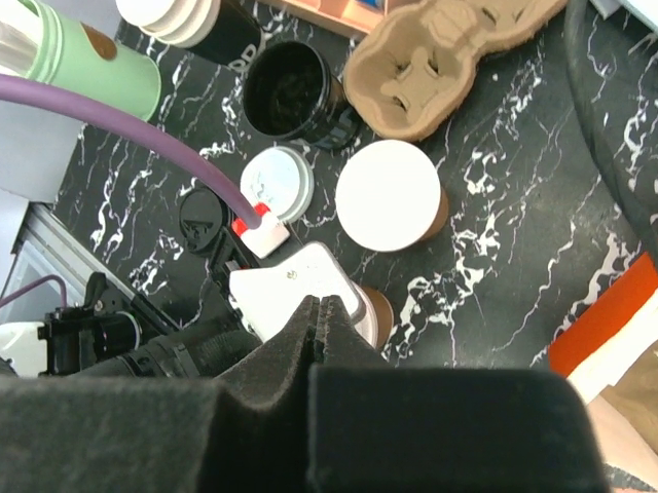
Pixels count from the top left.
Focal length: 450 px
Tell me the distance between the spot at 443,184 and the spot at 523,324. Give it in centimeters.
14.8

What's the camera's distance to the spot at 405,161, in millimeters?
349

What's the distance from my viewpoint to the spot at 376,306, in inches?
16.1

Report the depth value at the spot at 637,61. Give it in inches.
14.0

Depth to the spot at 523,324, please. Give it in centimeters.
38.8

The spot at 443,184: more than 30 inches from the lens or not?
no

